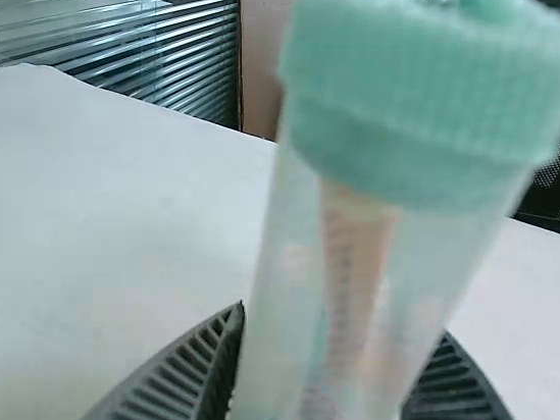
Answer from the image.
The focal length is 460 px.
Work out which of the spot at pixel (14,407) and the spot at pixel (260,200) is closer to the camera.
It looks like the spot at pixel (14,407) is nearer.
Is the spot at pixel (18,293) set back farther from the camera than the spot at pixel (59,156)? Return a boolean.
False
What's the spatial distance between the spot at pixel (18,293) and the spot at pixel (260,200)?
~191mm
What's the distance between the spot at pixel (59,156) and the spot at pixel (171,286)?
It comes to 205mm.
